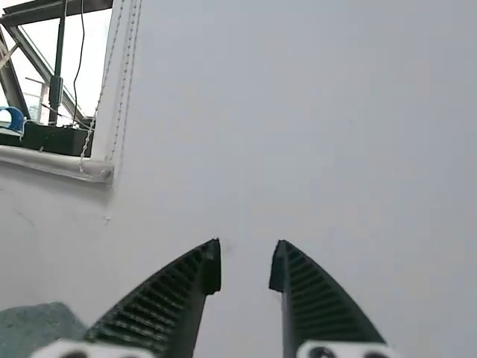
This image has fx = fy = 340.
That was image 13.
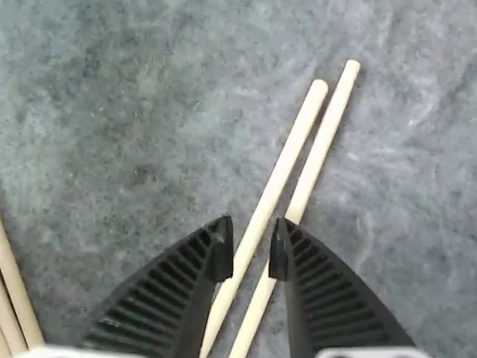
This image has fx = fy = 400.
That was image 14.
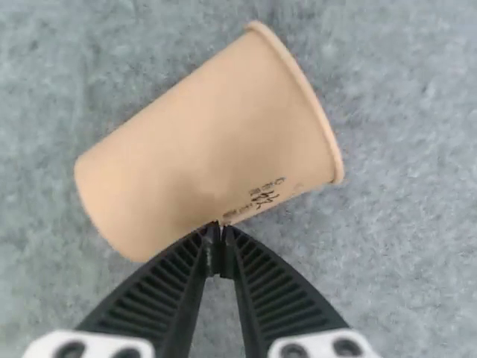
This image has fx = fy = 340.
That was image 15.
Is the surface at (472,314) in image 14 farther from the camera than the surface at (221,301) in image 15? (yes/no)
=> No.
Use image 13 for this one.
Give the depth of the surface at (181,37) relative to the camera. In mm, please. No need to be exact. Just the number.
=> 487
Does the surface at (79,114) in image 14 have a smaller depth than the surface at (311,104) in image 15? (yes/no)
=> No.
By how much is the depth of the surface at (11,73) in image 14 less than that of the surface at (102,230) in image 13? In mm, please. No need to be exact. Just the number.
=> 375
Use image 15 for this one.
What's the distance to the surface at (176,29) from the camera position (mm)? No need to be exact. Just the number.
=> 170
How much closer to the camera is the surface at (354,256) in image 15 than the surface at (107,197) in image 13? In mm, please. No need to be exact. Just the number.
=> 370
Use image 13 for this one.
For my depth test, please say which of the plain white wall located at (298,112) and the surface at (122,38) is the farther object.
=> surface at (122,38)
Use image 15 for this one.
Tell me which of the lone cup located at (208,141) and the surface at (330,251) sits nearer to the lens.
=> lone cup located at (208,141)
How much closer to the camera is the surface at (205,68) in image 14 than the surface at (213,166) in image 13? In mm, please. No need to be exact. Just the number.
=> 292
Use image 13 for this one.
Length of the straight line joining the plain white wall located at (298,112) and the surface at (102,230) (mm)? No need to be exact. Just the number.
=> 370
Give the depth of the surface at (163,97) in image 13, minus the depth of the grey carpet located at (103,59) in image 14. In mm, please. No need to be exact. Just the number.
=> 334
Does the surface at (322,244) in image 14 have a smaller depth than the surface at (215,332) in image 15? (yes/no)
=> Yes.
